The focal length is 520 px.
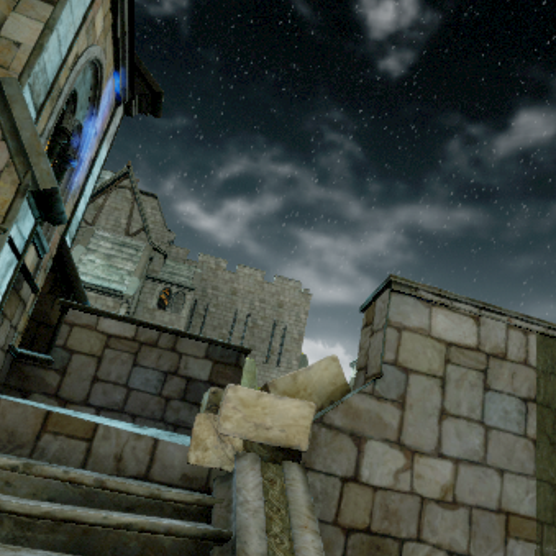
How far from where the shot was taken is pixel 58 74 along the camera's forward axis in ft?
22.2

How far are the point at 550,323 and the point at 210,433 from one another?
11.0 feet

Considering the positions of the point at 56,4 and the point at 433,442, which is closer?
the point at 433,442

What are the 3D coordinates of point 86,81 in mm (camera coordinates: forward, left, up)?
(8631, 3118, 3204)

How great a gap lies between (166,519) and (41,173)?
12.3 feet

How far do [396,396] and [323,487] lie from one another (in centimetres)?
95

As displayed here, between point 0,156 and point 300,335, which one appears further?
point 300,335

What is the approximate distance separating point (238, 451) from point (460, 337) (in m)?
2.21

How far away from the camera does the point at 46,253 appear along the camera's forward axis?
856cm

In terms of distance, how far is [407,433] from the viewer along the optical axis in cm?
425

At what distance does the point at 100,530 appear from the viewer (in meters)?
3.05

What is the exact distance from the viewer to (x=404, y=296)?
4.67m

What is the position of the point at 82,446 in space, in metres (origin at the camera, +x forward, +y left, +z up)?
(3.65, 1.33, -1.16)

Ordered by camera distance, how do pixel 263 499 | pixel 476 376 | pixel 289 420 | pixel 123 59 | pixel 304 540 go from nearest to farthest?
pixel 304 540
pixel 263 499
pixel 289 420
pixel 476 376
pixel 123 59

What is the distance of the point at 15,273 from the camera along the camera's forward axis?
5.84 meters

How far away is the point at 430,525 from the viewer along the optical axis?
4052 mm

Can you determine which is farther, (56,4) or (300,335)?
(300,335)

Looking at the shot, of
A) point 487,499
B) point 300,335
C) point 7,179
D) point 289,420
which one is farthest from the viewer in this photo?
point 300,335

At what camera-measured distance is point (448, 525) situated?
409cm

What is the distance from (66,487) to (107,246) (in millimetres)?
35408

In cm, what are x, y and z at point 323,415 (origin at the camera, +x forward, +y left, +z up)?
(413, -37, -109)

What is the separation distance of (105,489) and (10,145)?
152 inches

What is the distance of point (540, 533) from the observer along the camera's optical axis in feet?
13.9
